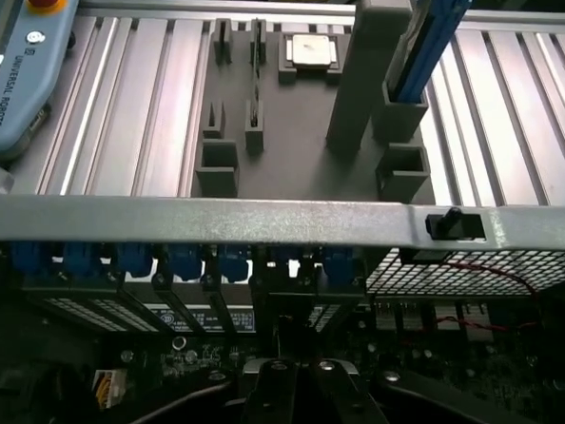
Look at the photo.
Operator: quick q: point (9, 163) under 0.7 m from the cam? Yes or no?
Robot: Yes.
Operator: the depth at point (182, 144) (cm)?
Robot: Its depth is about 34.7 cm.
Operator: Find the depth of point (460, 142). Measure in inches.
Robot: I'd say 14.2 in.
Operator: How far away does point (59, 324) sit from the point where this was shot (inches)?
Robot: I'd say 7.5 in.
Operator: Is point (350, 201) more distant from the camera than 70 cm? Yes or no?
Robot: No.
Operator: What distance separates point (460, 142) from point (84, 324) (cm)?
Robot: 34.8 cm or so.
